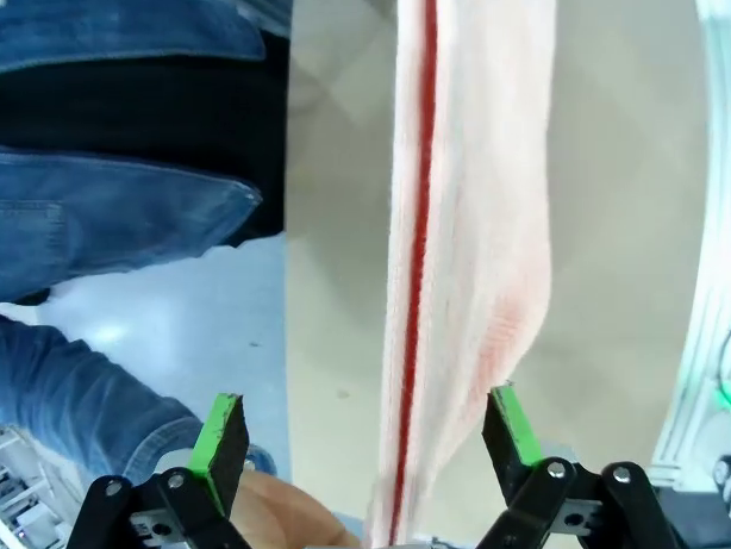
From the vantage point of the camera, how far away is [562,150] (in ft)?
1.598

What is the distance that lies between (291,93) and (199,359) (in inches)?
65.37

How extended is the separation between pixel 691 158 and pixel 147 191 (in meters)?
0.648

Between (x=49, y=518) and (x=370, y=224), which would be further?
(x=49, y=518)

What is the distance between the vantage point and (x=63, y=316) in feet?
7.780

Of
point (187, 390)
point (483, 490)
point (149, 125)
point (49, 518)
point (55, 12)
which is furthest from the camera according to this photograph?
point (49, 518)

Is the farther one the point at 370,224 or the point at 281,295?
the point at 281,295

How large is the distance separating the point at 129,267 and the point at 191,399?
1.806 metres

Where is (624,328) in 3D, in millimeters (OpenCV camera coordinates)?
(340, 69, 495)

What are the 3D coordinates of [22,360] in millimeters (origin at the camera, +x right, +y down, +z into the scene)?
(-325, 80, 312)

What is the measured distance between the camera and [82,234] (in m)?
0.372

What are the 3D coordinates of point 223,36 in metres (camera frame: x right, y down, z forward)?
(-0.178, -0.299, 0.466)

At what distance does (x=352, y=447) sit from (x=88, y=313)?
2283mm

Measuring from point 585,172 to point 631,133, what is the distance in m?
0.082

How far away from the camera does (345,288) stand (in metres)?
0.625

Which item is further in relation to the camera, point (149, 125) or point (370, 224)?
point (370, 224)

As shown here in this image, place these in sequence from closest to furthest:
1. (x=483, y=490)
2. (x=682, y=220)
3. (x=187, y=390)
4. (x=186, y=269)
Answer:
1. (x=682, y=220)
2. (x=483, y=490)
3. (x=186, y=269)
4. (x=187, y=390)

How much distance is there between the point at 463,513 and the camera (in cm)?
62.8

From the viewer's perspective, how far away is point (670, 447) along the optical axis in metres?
0.615

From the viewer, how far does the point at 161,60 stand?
391 mm

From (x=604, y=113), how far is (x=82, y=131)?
584mm

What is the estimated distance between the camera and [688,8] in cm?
37.7

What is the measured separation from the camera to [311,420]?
69.3 cm
